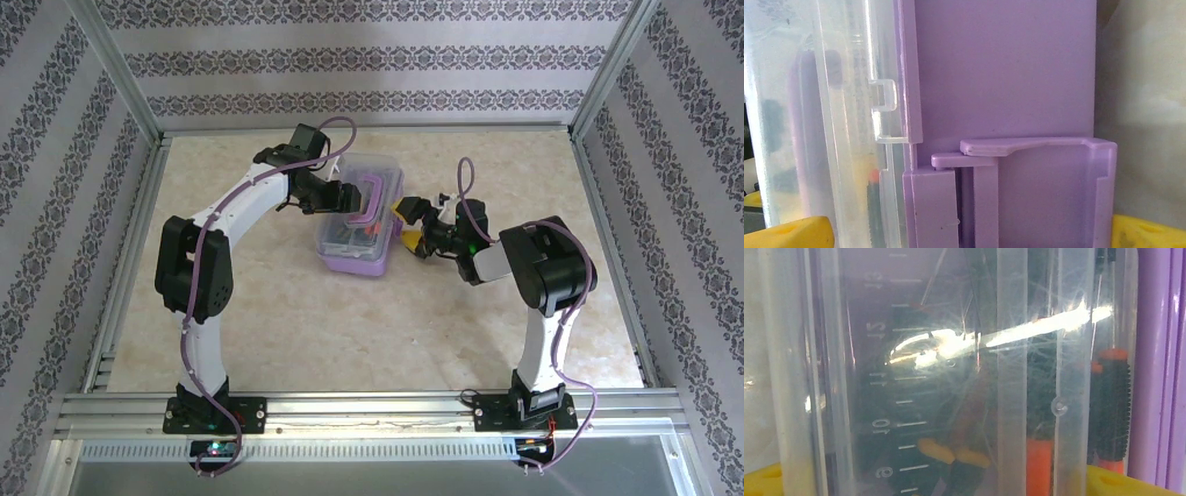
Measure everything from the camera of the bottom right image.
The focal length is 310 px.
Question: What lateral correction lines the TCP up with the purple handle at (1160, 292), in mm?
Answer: About 65 mm to the right.

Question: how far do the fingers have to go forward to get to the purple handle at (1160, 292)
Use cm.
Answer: The purple handle at (1160, 292): 2.4 cm.

